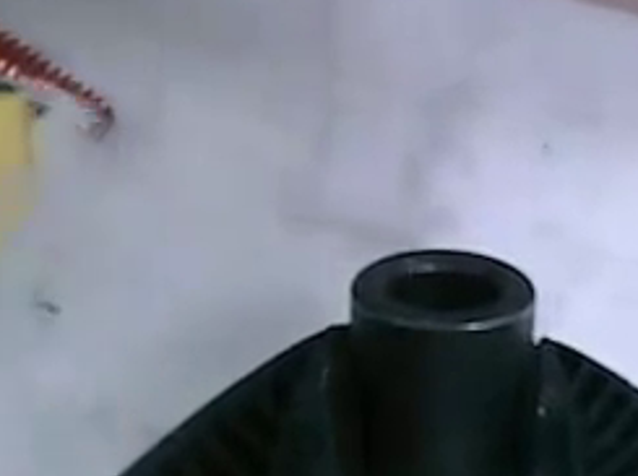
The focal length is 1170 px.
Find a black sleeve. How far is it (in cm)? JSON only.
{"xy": [441, 464], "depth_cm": 12.1}
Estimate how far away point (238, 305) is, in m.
0.151
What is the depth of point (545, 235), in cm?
15.3
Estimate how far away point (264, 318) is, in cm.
15.1
